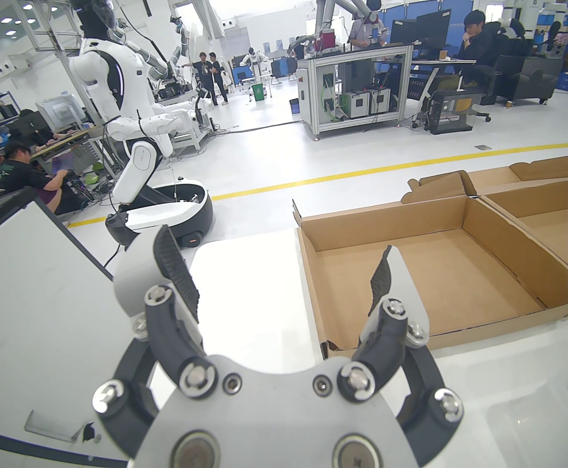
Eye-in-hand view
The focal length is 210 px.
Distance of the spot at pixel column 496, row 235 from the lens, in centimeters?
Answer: Approximately 32.0 cm
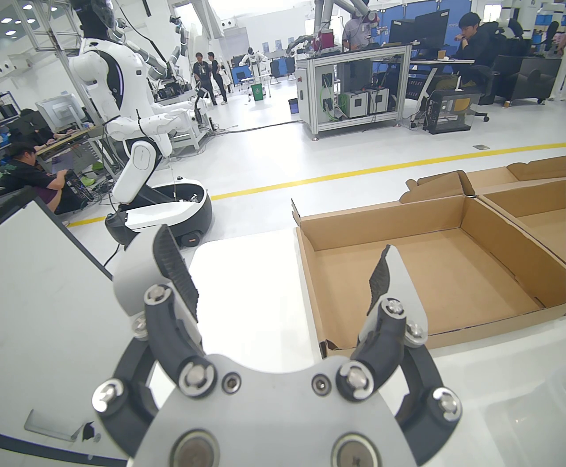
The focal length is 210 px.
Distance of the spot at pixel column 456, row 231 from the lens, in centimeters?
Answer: Approximately 38.6 cm
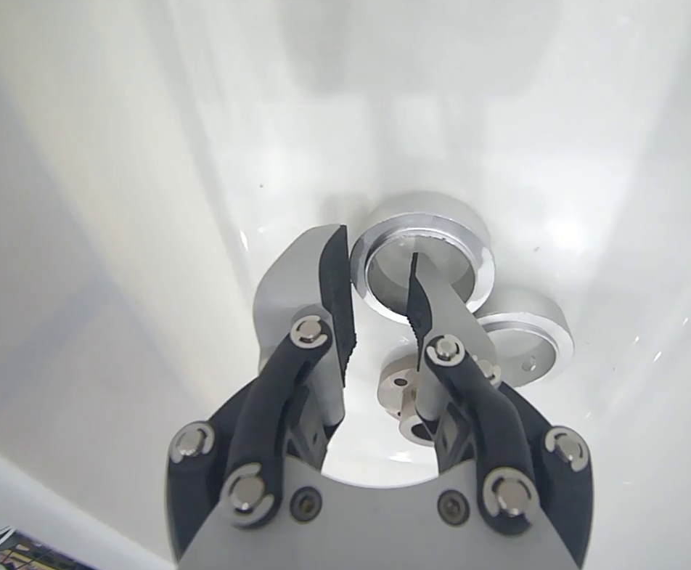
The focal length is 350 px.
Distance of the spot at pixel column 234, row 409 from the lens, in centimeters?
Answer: Approximately 8.4 cm
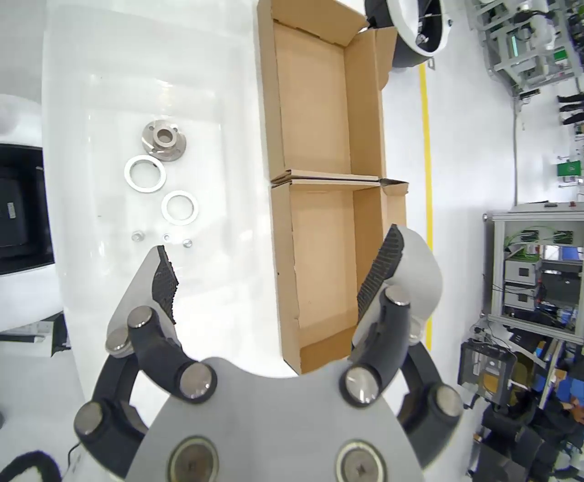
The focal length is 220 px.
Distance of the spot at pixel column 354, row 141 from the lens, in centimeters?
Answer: Approximately 46.9 cm
